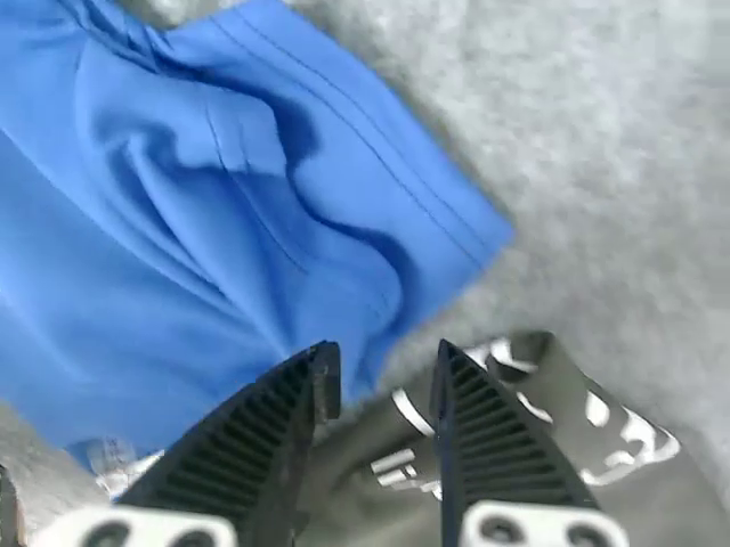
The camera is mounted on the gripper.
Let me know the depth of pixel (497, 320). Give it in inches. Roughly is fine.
The range from the camera to pixel (497, 320) is 7 in.
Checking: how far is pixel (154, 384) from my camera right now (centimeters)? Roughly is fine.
Measured from the camera, pixel (154, 384) is 19 cm away.
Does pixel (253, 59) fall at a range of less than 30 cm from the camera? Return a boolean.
True
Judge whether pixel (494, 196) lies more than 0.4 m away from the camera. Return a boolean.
False
